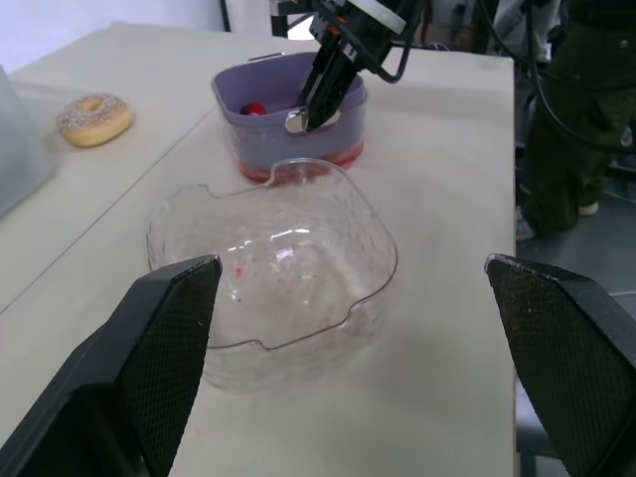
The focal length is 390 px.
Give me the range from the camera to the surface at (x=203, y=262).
The surface at (x=203, y=262) sits 8.8 centimetres from the camera.
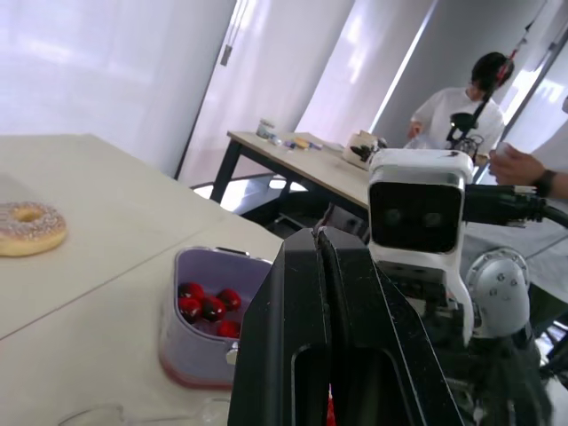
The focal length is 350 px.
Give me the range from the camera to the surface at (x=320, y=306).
The surface at (x=320, y=306) sits 6.3 centimetres from the camera.
